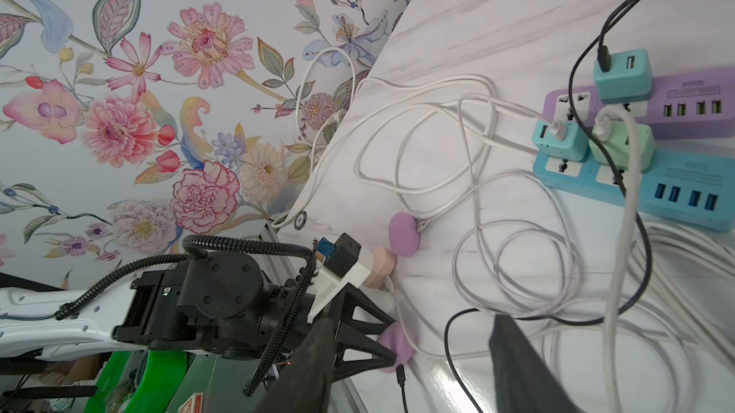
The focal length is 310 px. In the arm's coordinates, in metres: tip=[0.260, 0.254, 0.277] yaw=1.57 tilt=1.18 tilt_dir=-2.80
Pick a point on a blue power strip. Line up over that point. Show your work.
Blue power strip: pixel (680, 192)
Going straight down, the gripper lands at: (598, 374)
Gap right in the picture ≈ 0.103 m
Gap up in the picture ≈ 0.116 m
Picture right, in the arm's axes = (cos(yaw), sin(yaw)) = (cos(1.57), sin(1.57)) = (0.001, 1.000)
Picture up, in the arm's axes = (-sin(yaw), cos(yaw)) = (-1.000, 0.001)
Move = gap right × picture right + gap up × picture up = 0.103 × (0.001, 1.000) + 0.116 × (-1.000, 0.001) = (-0.116, 0.103) m
New position = tip + move = (0.260, 0.254) + (-0.116, 0.103) = (0.144, 0.357) m
Length of the move = √((-0.116)² + 0.103²) = 0.155 m
Lined up already (within 0.02 m)? 0.155 ≥ 0.02, so no
